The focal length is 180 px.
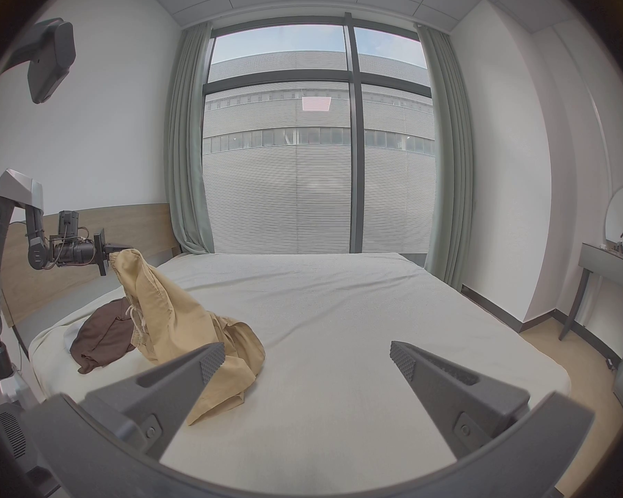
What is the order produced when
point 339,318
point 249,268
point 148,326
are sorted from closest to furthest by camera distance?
point 148,326
point 339,318
point 249,268

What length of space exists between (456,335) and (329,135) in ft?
5.286

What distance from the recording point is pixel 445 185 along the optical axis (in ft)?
4.137

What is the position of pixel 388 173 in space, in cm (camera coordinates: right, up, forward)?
(64.7, 64.1, 138.1)

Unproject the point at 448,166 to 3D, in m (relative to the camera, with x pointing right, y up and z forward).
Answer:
(1.164, 0.702, 1.220)

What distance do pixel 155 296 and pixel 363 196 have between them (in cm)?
143.4

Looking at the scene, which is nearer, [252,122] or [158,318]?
[158,318]

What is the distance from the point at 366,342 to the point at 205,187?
5.584 feet

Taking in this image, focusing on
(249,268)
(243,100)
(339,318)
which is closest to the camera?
(339,318)

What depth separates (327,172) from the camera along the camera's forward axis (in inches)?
58.26

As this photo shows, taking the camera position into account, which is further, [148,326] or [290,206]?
[290,206]

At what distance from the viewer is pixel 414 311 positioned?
0.614 meters

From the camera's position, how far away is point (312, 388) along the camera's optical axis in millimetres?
335

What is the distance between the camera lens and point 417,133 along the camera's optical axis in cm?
130.1

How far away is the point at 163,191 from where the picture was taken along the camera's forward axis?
1243 mm

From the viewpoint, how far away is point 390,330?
52.0 centimetres

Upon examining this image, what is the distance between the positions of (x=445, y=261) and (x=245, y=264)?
65.89 inches

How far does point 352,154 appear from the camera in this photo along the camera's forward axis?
4.626ft

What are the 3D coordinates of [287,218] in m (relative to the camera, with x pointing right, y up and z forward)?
(-0.211, 0.270, 1.552)

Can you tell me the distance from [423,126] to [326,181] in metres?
1.067

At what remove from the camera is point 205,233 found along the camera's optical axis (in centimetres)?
142.3

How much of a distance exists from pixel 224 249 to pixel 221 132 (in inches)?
42.85
